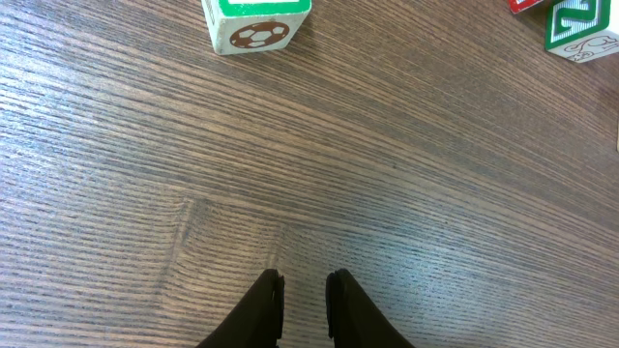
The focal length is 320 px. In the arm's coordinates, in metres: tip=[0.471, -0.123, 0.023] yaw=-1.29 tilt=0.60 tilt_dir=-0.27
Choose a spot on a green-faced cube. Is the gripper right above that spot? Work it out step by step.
Green-faced cube: at (254, 25)
Spot straight below the gripper: (278, 261)
Error right in the image: about -0.015 m
Error up in the image: about 0.084 m
Image right, in the arm's axes = (cos(yaw), sin(yaw)) = (cos(-1.29), sin(-1.29)) = (0.277, -0.961)
Image up, in the arm's axes = (-sin(yaw), cos(yaw)) = (0.961, 0.277)
Move = error right * image right + error up * image up = -0.015 * (0.277, -0.961) + 0.084 * (0.961, 0.277) = (0.077, 0.038) m
Target = tip + move = (0.471, -0.123) + (0.077, 0.038) = (0.548, -0.085) m
Length of the move = sqrt(0.077^2 + 0.038^2) = 0.086 m
Lined up (within 0.02 m)? 0.086 >= 0.02, so no
